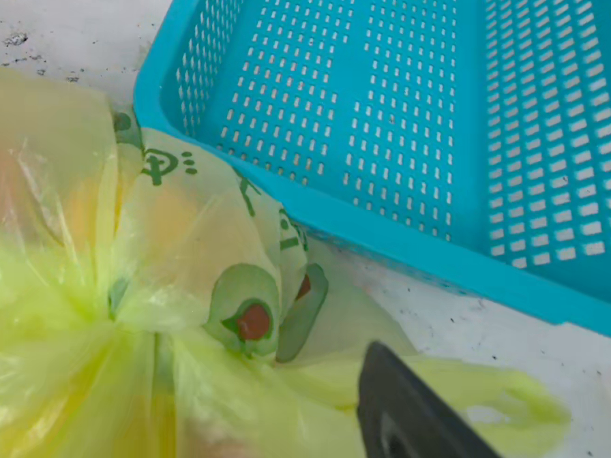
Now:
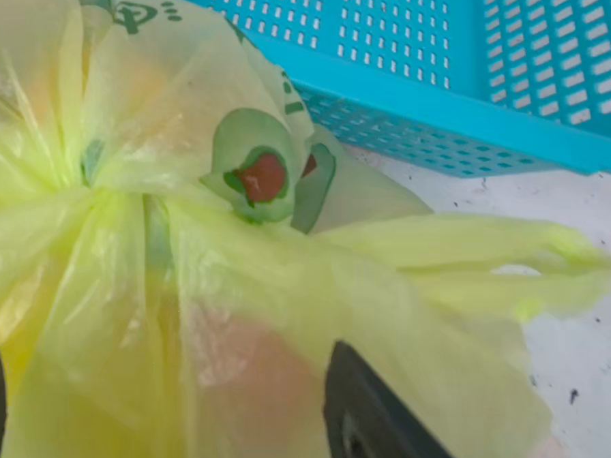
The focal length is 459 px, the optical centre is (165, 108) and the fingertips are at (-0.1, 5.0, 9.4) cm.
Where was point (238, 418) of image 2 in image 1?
out of view
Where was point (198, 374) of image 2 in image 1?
out of view
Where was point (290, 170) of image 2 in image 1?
[274, 317]
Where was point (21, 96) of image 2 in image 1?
[66, 232]
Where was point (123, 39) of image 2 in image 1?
[148, 189]
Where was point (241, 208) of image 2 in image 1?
[233, 345]
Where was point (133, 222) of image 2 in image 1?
[145, 353]
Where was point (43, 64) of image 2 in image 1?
[84, 200]
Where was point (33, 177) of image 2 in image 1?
[71, 303]
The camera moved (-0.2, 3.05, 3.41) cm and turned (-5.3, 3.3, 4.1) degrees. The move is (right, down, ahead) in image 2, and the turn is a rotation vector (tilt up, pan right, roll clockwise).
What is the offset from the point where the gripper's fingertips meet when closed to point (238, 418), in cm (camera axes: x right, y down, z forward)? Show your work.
In image 1: out of view, so can't triangulate
Depth by eye ≈ 9.5 cm
Right of the camera ≈ 1.5 cm
Down from the camera ≈ 6.0 cm
Offset = (right, down, depth) - fingertips = (1.5, 6.0, 9.5) - (-0.1, 5.0, 9.4) = (1.6, 1.0, 0.1) cm
Would closing now pinch that exact spot? yes
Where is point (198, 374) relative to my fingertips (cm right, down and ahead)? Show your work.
In image 1: out of view, so can't triangulate
Depth by eye ≈ 9.7 cm
Right of the camera ≈ 0.7 cm
Down from the camera ≈ 5.2 cm
Offset = (right, down, depth) - fingertips = (0.7, 5.2, 9.7) - (-0.1, 5.0, 9.4) = (0.8, 0.2, 0.3) cm
Would closing now pinch that exact spot? yes
